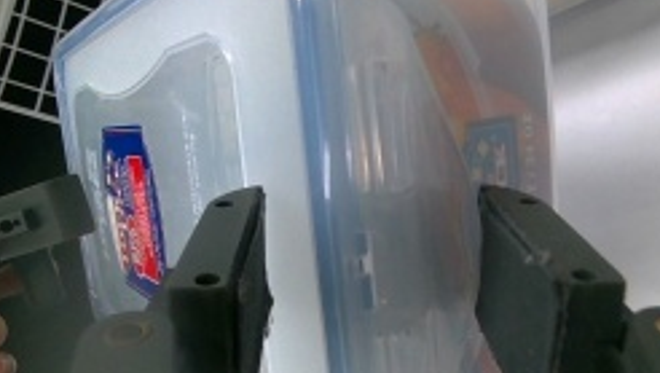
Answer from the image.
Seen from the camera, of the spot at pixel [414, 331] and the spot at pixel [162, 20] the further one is the spot at pixel [162, 20].
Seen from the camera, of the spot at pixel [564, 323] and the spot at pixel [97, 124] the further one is the spot at pixel [97, 124].
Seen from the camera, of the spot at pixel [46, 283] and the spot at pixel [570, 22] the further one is the spot at pixel [46, 283].
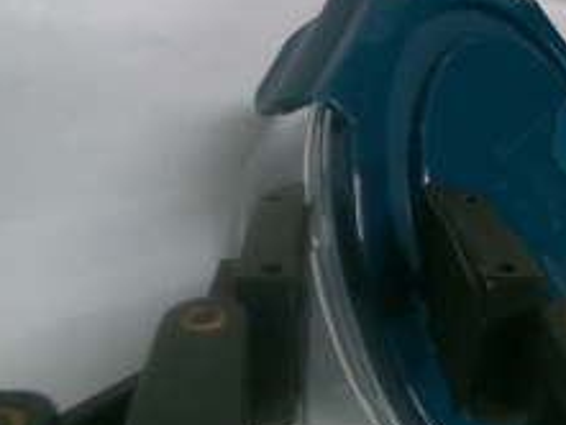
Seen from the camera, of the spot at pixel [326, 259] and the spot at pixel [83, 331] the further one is the spot at pixel [83, 331].
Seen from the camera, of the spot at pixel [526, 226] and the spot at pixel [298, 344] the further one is the spot at pixel [526, 226].
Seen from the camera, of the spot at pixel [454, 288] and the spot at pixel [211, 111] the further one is the spot at pixel [211, 111].
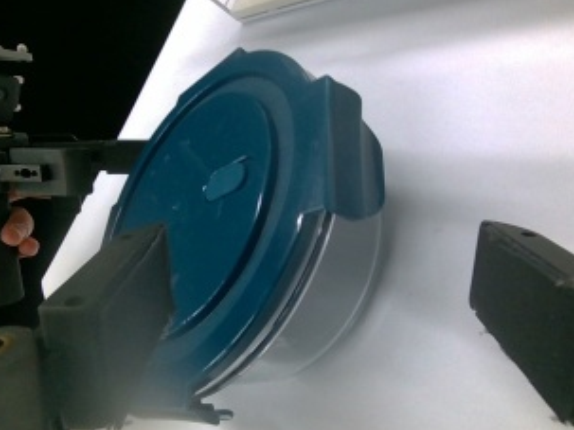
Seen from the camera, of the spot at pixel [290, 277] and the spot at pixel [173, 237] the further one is the spot at pixel [173, 237].
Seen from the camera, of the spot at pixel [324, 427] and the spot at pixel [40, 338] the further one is the spot at pixel [324, 427].
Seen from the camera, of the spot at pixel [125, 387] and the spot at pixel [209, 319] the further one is the spot at pixel [209, 319].
